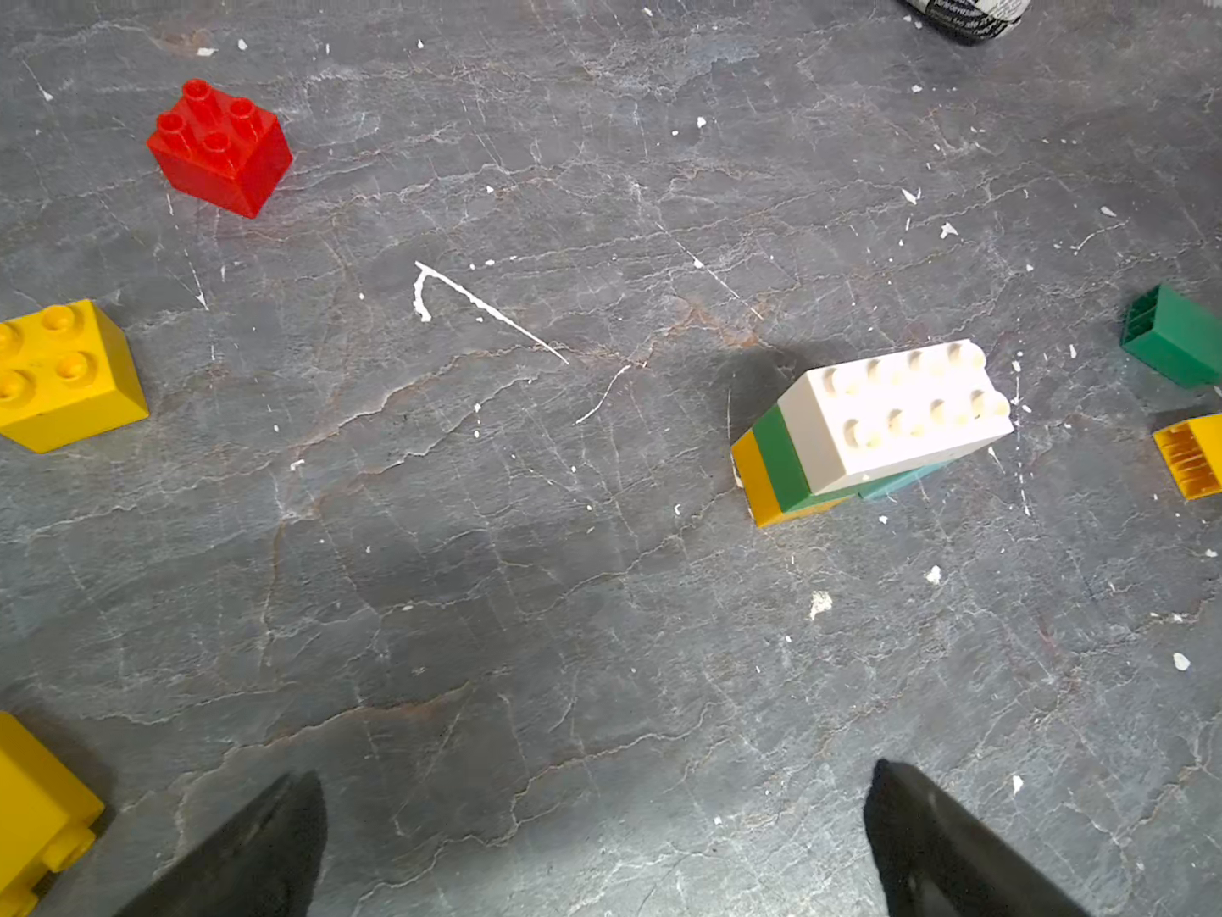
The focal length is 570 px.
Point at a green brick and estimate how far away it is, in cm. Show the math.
Location: (1177, 341)
Edges: (1158, 371), (1199, 307)
Span in pixels = √((1199 - 1158)² + (371 - 307)²) = 76 px
True span ≈ 3.5 cm
Depth = focal length × true span / span in pixels = 570 × 3.5 / 76 = 26.2 cm
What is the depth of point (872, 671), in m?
0.21
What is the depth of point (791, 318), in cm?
24.8
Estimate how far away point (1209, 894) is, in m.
0.20
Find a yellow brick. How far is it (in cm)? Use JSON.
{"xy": [58, 379], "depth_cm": 16.4}
